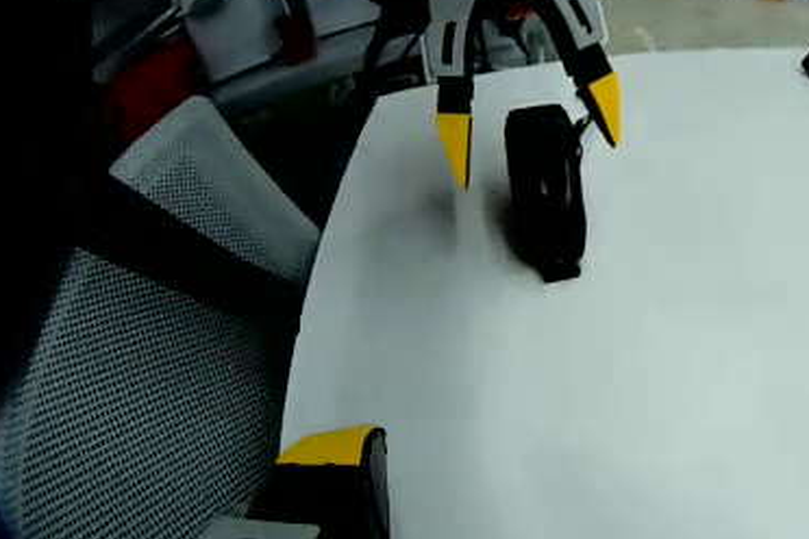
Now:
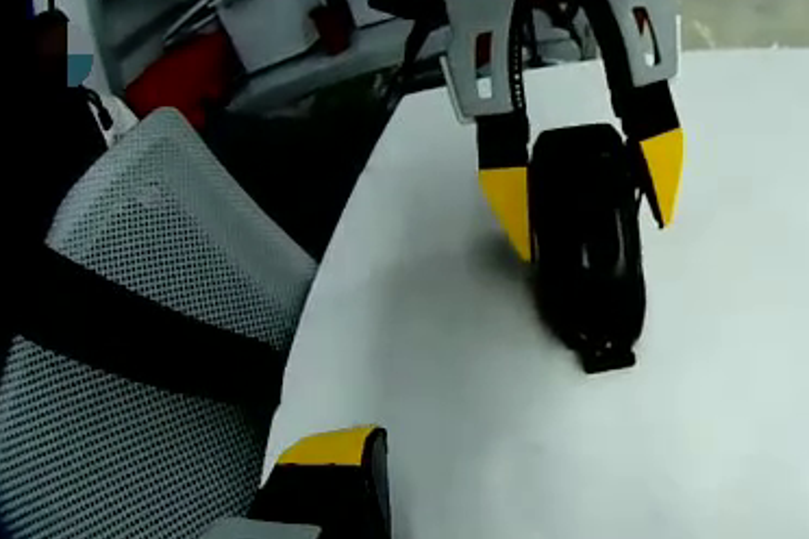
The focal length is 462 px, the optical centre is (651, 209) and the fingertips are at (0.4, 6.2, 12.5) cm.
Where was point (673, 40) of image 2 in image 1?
[599, 18]
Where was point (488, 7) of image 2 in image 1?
[456, 5]
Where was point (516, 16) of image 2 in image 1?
[474, 12]
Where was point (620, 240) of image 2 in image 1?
[568, 180]
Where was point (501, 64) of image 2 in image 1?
[460, 44]
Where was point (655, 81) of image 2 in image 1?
[591, 44]
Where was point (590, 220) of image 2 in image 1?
[546, 163]
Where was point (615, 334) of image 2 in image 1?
[565, 251]
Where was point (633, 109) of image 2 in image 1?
[579, 64]
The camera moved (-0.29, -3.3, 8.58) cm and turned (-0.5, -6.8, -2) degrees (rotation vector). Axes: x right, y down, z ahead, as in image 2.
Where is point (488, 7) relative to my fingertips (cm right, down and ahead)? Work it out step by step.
Same point in image 1: (456, 5)
Lens distortion: too large to triangulate
Depth ≈ 16.2 cm
Right of the camera ≈ -6.5 cm
Down from the camera ≈ -8.0 cm
From the fingertips = (right, down, depth) - fingertips = (-6.5, -8.0, 16.2) - (0.4, 6.2, 12.5) = (-6.9, -14.2, 3.7) cm
Between the fingers? no
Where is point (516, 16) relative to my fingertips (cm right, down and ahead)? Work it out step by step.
Same point in image 1: (474, 12)
Lens distortion: too large to triangulate
Depth ≈ 17.1 cm
Right of the camera ≈ -5.5 cm
Down from the camera ≈ -7.9 cm
From the fingertips = (right, down, depth) - fingertips = (-5.5, -7.9, 17.1) - (0.4, 6.2, 12.5) = (-5.9, -14.1, 4.6) cm
Between the fingers? no
